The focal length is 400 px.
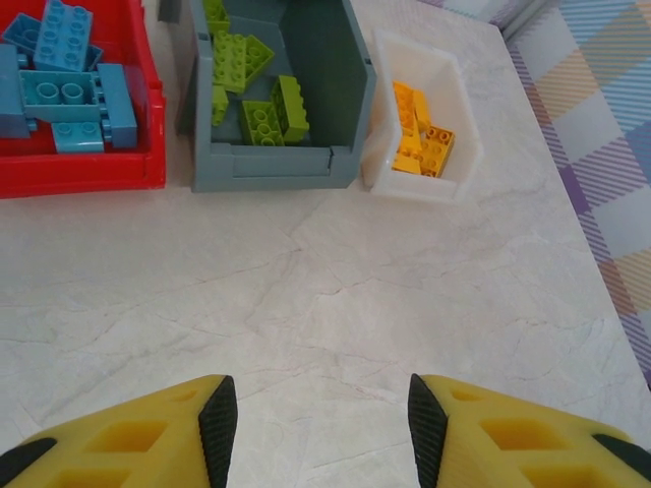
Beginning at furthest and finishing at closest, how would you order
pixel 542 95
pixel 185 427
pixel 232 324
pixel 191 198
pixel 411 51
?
pixel 542 95 → pixel 411 51 → pixel 191 198 → pixel 232 324 → pixel 185 427

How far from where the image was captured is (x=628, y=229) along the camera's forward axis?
24.31 inches

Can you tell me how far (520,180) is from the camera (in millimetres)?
582

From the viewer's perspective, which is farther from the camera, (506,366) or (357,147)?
(506,366)

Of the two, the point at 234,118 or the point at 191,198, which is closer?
the point at 191,198

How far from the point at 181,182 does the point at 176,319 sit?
0.12 meters

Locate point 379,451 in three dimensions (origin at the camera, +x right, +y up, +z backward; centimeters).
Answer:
(5.2, -17.9, -34.4)

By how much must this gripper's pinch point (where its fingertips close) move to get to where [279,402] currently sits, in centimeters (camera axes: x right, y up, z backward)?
(-3.4, -9.2, -23.2)

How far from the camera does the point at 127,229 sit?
322 millimetres

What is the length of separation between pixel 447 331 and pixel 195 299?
0.853 ft

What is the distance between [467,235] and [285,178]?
25.8cm

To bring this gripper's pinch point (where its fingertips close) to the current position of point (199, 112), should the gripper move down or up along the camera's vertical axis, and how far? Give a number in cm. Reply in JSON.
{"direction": "up", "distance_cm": 13.2}

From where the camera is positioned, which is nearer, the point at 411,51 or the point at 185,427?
the point at 185,427

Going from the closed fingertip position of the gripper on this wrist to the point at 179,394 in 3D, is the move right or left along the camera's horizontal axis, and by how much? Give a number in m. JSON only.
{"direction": "left", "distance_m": 0.029}

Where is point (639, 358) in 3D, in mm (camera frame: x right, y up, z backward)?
(493, -174, -610)

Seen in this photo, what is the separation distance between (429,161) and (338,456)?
0.32 m

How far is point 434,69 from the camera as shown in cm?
48.2

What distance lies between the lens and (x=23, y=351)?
0.870 ft

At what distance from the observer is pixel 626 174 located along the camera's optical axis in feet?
2.02

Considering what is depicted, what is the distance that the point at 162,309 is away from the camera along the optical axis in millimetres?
312

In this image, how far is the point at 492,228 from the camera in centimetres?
51.7

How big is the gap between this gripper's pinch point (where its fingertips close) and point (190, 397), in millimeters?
31

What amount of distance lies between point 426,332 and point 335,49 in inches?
11.74

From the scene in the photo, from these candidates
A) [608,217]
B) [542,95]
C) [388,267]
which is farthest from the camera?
[542,95]

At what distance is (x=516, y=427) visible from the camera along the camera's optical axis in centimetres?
6.9

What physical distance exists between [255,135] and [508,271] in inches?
13.70

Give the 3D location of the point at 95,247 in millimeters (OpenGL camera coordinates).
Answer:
(-174, -2, -307)
